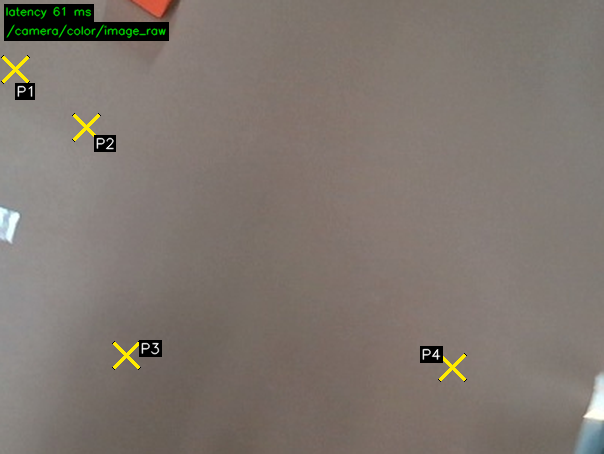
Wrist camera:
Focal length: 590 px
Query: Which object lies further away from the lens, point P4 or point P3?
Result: point P4
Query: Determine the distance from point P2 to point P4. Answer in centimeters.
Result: 42
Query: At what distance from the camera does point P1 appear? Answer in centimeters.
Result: 47
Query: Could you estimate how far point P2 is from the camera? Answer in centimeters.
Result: 48
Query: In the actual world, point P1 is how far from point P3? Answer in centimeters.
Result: 25
